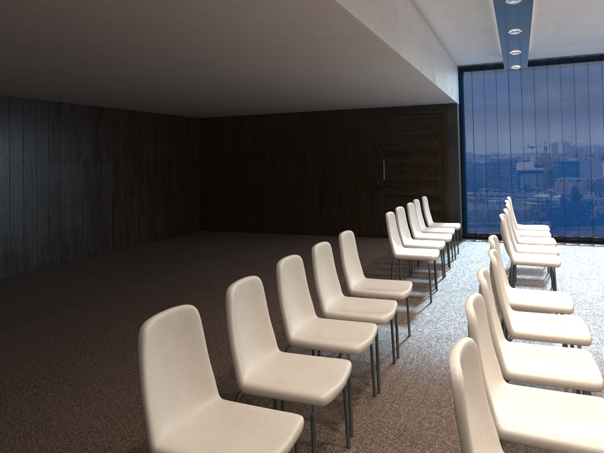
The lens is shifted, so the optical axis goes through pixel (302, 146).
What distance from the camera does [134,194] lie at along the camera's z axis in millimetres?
9349

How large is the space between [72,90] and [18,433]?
4.65m

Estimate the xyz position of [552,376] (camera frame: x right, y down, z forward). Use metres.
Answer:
(1.17, 1.07, 2.41)

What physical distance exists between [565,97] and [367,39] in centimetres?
606

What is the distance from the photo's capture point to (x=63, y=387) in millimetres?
3485

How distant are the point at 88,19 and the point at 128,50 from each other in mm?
957

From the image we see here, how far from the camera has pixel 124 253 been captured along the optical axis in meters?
8.59

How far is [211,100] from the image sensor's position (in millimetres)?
8103

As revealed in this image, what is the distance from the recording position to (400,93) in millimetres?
7708

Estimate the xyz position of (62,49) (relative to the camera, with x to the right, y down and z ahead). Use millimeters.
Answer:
(-1986, -807, 4282)

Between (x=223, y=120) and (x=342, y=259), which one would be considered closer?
(x=342, y=259)

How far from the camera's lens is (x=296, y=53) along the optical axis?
15.2 ft

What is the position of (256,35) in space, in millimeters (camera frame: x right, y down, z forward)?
(-344, -850, 3938)

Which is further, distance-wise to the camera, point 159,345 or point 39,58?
point 39,58

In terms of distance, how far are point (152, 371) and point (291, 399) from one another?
67 cm

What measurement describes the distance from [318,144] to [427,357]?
21.6ft

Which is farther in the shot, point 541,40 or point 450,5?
point 541,40

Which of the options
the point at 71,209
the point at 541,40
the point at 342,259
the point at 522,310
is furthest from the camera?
the point at 71,209

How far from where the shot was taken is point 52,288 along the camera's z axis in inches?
247

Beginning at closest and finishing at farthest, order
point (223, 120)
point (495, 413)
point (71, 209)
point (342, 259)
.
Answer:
point (495, 413) < point (342, 259) < point (71, 209) < point (223, 120)

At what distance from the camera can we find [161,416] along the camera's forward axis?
1.97 m

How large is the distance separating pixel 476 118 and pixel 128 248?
662cm

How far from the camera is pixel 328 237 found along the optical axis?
9.94 meters
